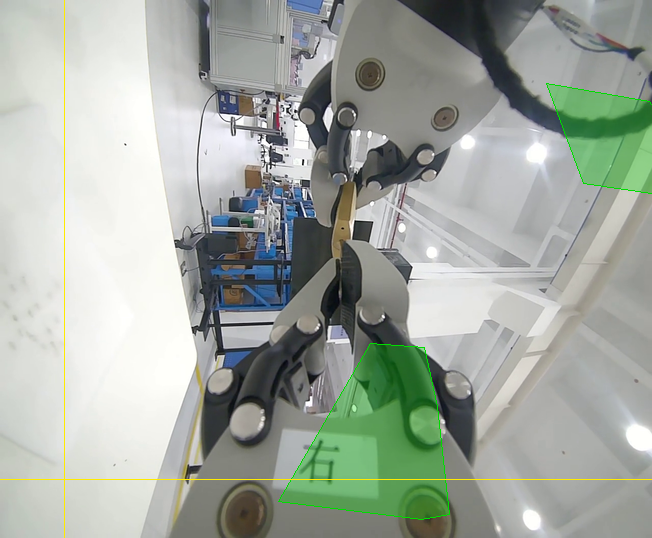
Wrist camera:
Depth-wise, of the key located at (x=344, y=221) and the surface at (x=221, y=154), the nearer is the key located at (x=344, y=221).
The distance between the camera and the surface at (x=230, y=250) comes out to 2.5 meters.
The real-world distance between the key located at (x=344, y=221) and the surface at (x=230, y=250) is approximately 2.5 meters.
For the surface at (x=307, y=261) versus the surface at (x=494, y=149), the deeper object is the surface at (x=494, y=149).
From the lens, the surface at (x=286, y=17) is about 2.4 meters away.
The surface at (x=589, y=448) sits 2.2 meters from the camera.
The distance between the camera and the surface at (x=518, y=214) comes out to 3.3 meters.
